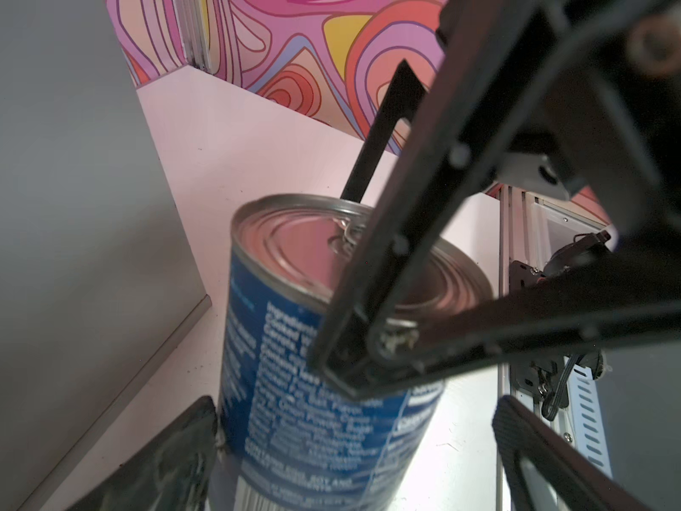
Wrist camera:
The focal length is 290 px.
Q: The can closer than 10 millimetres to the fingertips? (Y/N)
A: N
